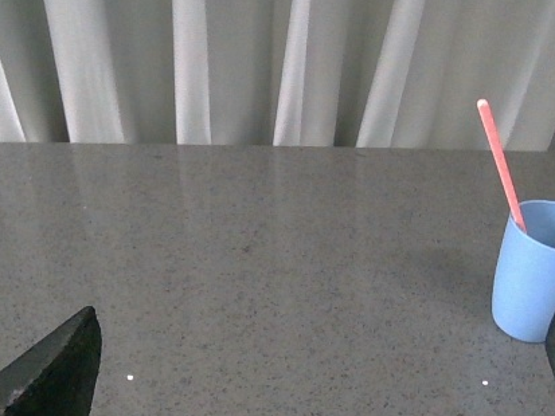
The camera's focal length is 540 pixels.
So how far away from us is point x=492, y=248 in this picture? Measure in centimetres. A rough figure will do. Looks like 56 cm.
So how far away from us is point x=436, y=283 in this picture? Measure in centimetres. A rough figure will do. Looks like 51 cm.
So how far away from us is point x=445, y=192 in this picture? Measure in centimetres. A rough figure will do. Looks like 66 cm.
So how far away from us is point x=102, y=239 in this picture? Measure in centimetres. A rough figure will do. Looks like 55 cm.
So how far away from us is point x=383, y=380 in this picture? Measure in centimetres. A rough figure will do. Looks like 41 cm.
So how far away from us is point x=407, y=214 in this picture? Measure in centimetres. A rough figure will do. Looks like 61 cm.
